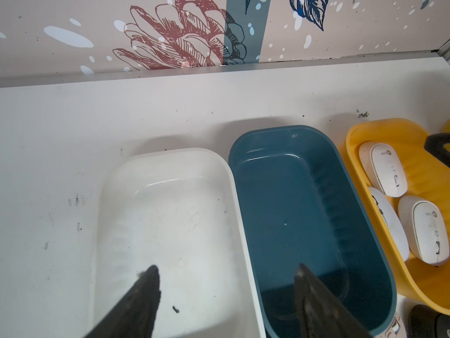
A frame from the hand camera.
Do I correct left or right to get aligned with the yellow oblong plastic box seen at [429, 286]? right
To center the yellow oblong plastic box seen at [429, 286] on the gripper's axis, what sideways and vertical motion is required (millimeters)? 292 to the right; 181 down
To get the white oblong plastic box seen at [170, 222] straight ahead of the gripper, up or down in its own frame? down
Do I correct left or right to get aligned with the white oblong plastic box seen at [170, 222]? left
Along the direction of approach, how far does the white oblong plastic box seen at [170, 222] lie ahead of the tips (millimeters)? 147
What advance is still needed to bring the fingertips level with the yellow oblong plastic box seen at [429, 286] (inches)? 4.2
